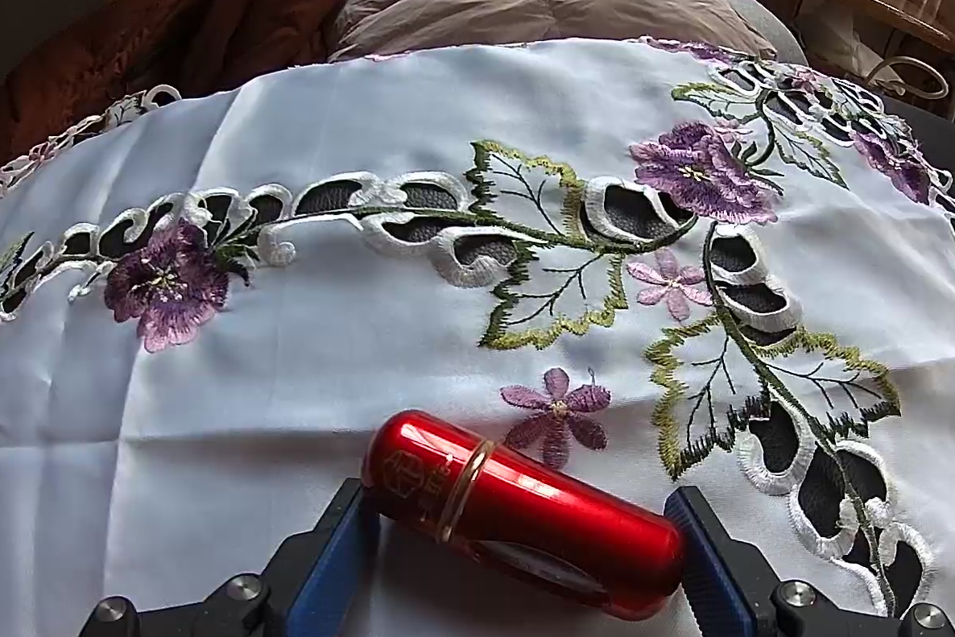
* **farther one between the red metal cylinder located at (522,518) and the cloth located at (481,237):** cloth
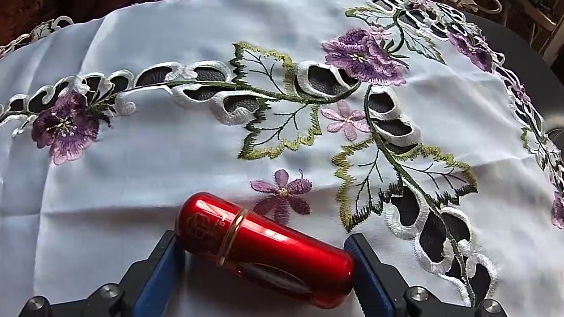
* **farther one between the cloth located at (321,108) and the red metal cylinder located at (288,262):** cloth
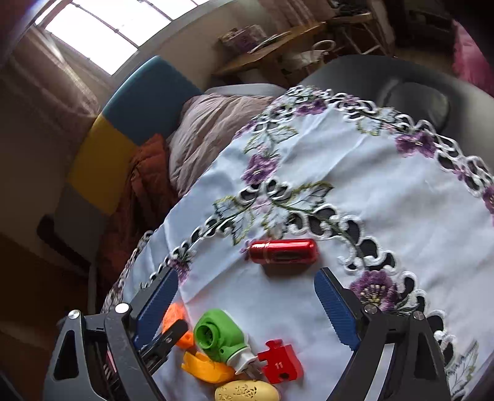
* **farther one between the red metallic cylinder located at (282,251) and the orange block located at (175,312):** orange block
